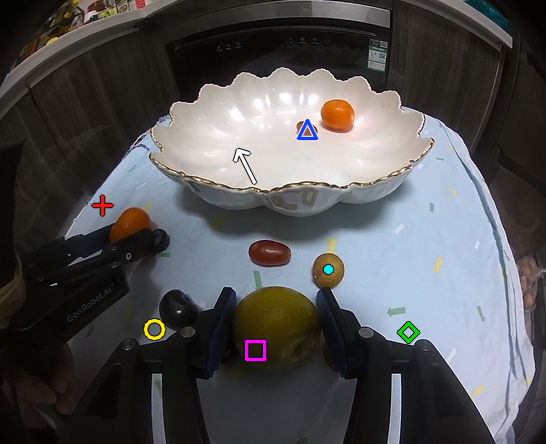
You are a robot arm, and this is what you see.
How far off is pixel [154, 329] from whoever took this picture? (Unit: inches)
5.0 inches

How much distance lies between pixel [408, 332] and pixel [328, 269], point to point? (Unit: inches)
3.0 inches

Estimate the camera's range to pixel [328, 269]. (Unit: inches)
5.1 inches

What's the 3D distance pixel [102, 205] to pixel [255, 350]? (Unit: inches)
11.0 inches

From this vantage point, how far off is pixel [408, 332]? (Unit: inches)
4.4 inches

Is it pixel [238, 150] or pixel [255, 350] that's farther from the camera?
pixel [238, 150]

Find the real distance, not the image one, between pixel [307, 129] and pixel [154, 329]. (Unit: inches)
9.9 inches

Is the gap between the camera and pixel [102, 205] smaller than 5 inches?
no

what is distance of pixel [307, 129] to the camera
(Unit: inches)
8.7 inches

